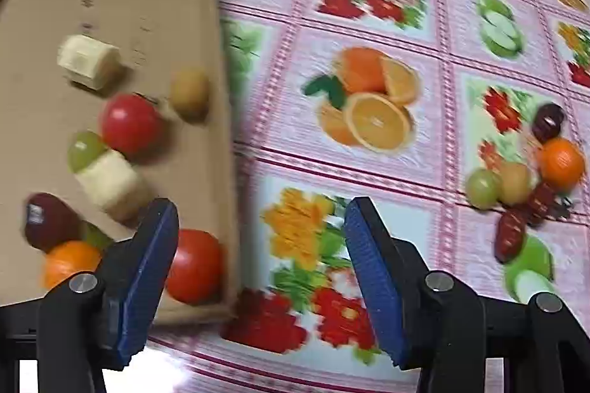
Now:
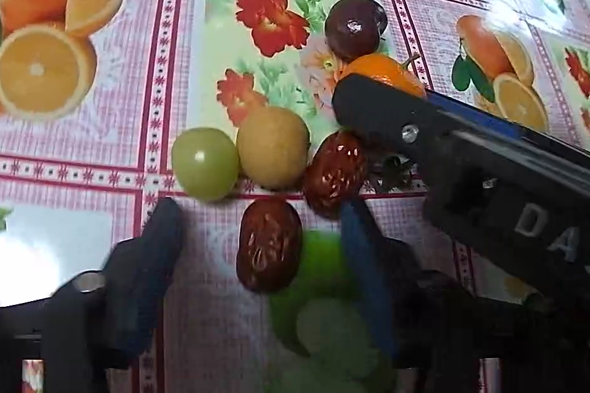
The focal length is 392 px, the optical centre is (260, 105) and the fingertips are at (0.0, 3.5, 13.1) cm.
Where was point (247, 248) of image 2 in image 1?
[499, 239]
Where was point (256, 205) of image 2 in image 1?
[503, 216]
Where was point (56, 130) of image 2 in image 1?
[396, 161]
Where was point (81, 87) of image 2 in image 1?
[406, 137]
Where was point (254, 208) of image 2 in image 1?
[503, 218]
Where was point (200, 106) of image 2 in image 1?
[472, 158]
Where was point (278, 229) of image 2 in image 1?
[514, 231]
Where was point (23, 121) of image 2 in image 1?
[374, 152]
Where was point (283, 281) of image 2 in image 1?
[512, 258]
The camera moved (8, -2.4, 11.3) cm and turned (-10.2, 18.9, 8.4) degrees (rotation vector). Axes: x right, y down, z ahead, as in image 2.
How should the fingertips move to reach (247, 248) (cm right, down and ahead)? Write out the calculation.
In image 1: (499, 239)
Lens distortion: too large to triangulate
Estimated depth ~ 11.4 cm
Right of the camera ~ -0.4 cm
Down from the camera ~ 4.4 cm
From the fingertips = (right, down, depth) - fingertips = (-0.4, 4.4, 11.4) - (0.0, 3.5, 13.1) = (-0.4, 0.9, -1.7) cm
Would the fingertips close on that exact spot? yes
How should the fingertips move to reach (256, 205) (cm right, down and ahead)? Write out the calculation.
In image 1: (503, 216)
Lens distortion: too large to triangulate
Estimated depth ~ 12.1 cm
Right of the camera = (x - centre x) * depth / focal length = (256 - 260) * 12.1 / 392 = -0.1 cm
Down from the camera = (y - centre y) * depth / focal length = (205 - 105) * 12.1 / 392 = 3.1 cm
From the fingertips = (right, down, depth) - fingertips = (-0.1, 3.1, 12.1) - (0.0, 3.5, 13.1) = (-0.1, -0.4, -1.0) cm
Would the fingertips close on that exact spot? yes
